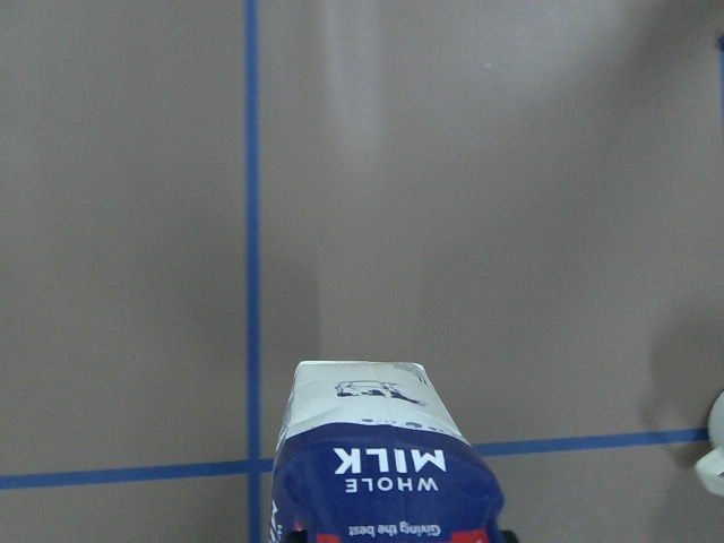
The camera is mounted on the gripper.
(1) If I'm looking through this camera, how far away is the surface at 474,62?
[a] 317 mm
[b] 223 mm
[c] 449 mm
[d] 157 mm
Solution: [c] 449 mm
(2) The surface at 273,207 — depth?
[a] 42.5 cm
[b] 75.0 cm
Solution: [a] 42.5 cm
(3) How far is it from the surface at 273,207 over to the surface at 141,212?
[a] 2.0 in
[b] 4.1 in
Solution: [b] 4.1 in
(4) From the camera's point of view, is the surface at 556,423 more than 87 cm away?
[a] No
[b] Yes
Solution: [a] No
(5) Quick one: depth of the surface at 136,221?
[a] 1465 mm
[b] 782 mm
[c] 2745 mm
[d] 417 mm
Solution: [d] 417 mm
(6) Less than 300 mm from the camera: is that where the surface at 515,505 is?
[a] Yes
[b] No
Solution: [b] No
